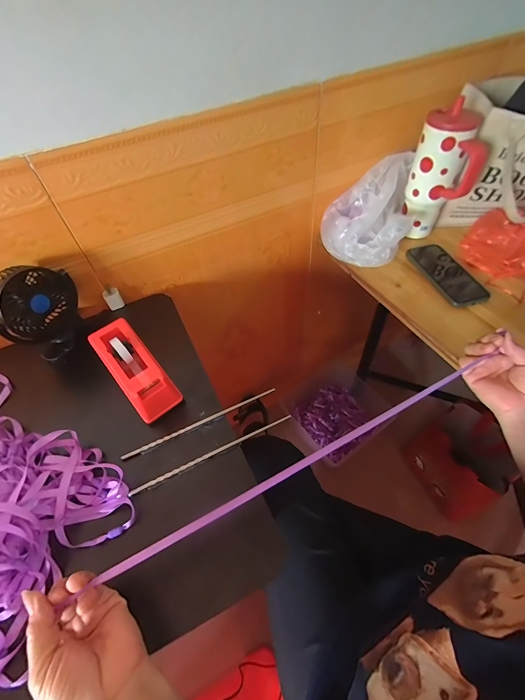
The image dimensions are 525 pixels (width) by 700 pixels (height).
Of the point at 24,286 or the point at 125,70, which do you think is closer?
the point at 125,70

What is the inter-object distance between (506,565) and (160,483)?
0.364 meters

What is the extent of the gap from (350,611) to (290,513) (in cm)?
13.9

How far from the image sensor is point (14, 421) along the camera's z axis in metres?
0.450

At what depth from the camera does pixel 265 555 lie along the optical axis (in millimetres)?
356

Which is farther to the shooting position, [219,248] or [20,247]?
[219,248]

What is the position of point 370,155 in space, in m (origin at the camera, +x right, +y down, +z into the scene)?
(0.223, -0.401, 0.657)

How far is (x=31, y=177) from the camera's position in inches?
16.87

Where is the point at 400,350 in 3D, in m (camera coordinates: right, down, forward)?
(0.593, 0.001, 1.368)

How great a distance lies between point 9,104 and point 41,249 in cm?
18.1

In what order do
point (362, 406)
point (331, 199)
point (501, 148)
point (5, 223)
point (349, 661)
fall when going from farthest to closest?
1. point (362, 406)
2. point (331, 199)
3. point (501, 148)
4. point (5, 223)
5. point (349, 661)

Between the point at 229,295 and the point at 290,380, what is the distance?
51.0cm

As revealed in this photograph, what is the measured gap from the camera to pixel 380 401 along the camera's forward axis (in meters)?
1.173

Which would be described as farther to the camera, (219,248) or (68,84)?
(219,248)

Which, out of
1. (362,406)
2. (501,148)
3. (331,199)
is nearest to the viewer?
(501,148)

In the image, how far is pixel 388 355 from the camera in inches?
55.52

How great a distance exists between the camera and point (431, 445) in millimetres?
947

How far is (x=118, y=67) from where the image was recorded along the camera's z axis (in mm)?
425

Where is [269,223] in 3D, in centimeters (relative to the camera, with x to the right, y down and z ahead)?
(1.5, -26.6, 67.1)

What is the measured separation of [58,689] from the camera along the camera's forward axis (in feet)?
0.765

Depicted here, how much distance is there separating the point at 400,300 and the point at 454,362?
0.140m

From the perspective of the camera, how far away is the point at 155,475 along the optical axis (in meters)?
0.402

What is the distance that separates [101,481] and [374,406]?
1.021 metres
